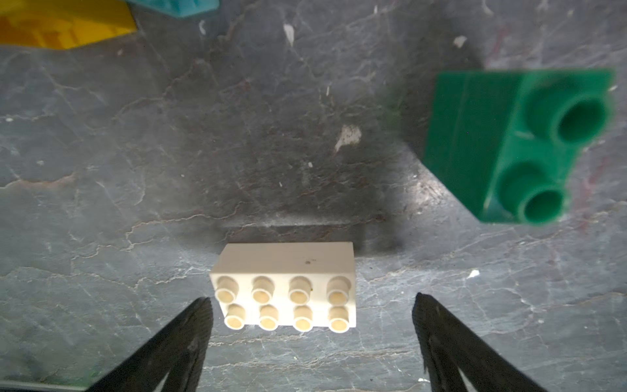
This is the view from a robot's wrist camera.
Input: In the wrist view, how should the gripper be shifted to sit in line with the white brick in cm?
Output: 1.3cm to the left, 0.9cm up
